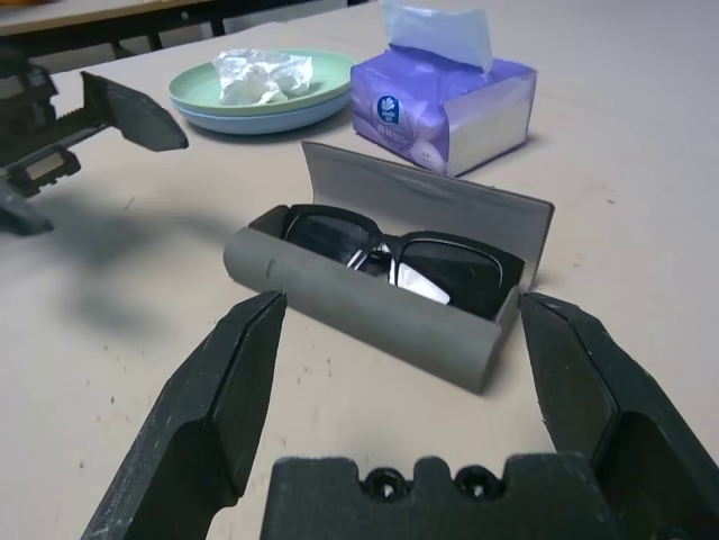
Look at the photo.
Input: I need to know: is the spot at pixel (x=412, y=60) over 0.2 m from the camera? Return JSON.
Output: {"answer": true}
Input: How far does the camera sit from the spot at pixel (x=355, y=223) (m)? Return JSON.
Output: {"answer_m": 0.253}
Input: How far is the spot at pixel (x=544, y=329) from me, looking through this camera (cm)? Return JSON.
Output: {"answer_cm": 10.6}
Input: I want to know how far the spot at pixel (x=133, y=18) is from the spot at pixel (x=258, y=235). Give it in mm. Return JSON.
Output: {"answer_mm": 1073}
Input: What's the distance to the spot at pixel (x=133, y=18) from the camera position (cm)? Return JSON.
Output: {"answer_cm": 102.7}
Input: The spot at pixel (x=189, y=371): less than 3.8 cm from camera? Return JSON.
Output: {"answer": false}
